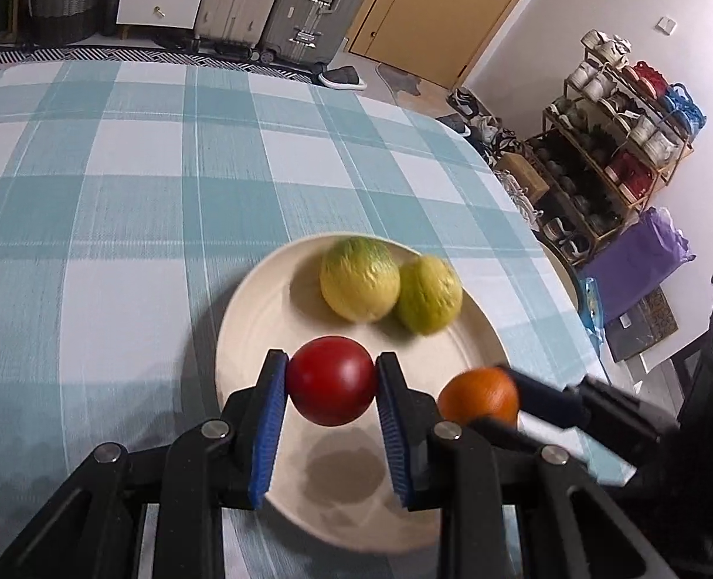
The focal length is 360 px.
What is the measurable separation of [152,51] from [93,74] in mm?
1208

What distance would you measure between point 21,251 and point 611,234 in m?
1.798

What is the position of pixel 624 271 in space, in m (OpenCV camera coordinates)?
(1.125, -0.056, 1.201)

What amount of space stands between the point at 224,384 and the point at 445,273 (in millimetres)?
145

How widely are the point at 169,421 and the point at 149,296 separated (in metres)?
0.071

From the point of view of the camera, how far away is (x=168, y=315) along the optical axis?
0.590 ft

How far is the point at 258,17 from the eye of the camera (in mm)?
1115

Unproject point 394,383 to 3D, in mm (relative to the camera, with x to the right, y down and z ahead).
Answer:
(11, 27, 102)

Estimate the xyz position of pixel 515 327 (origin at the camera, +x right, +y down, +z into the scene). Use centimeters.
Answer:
(14.8, 3.7, 31.4)

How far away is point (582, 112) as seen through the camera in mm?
1363

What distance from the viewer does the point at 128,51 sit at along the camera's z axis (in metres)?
0.978

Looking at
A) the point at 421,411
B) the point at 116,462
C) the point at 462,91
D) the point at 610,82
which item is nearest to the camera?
the point at 116,462

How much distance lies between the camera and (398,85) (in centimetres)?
181.3

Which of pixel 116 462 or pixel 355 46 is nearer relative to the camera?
pixel 116 462

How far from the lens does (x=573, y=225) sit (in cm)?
147.6

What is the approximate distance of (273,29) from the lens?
117.9 centimetres

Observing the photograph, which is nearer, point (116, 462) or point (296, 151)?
point (116, 462)

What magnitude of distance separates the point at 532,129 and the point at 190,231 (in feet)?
7.353

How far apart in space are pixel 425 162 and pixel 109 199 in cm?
33.8

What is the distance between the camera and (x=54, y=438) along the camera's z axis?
115 mm

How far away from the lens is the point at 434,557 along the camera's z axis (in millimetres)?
169

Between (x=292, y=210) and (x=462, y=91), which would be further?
(x=462, y=91)

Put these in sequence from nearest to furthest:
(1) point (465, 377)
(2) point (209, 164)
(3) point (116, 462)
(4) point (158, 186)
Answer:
(3) point (116, 462), (1) point (465, 377), (4) point (158, 186), (2) point (209, 164)
